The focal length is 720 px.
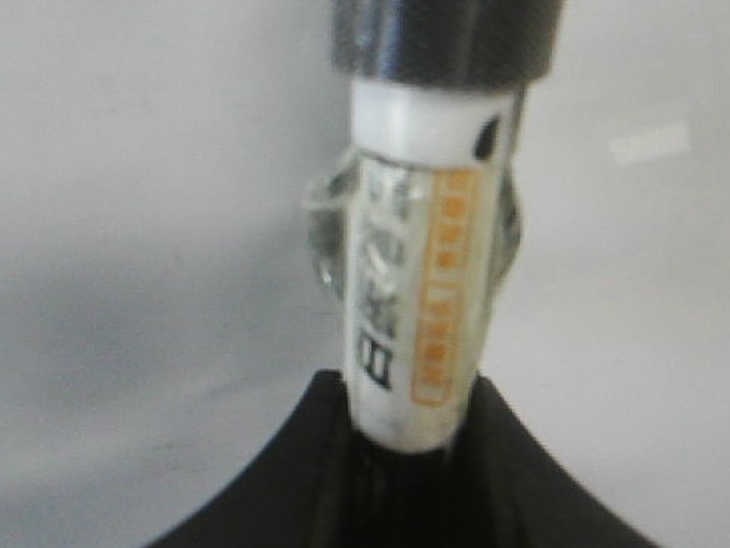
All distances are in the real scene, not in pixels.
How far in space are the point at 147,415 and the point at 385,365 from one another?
0.302 feet

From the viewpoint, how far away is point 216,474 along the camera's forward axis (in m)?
0.18

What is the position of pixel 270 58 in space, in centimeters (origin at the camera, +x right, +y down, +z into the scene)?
(-1.5, -3.4, 11.6)

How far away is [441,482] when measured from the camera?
0.10 meters

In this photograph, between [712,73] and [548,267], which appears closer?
[712,73]

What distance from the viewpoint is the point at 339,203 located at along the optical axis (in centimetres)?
9.2

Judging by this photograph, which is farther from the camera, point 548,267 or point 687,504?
point 687,504

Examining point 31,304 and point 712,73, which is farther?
point 31,304

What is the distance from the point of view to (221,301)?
14.5 cm

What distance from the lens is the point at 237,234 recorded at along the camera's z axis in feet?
0.44

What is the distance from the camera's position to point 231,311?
0.15 metres

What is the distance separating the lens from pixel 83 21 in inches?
4.34

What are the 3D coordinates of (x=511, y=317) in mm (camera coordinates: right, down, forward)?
(32, 9, 155)

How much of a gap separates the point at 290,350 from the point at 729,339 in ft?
0.33

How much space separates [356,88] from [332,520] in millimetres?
48

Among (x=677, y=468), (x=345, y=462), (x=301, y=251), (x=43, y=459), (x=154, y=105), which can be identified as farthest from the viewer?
(x=677, y=468)

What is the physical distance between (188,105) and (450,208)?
60 mm

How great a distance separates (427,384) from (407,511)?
0.02 m

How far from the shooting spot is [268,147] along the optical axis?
4.94 inches

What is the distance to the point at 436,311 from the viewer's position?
0.277 feet

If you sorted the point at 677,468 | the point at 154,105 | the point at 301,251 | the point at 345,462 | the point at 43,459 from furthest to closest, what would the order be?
the point at 677,468
the point at 43,459
the point at 301,251
the point at 154,105
the point at 345,462

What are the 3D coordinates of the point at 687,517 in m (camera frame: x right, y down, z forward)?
(0.102, 0.077, 0.227)
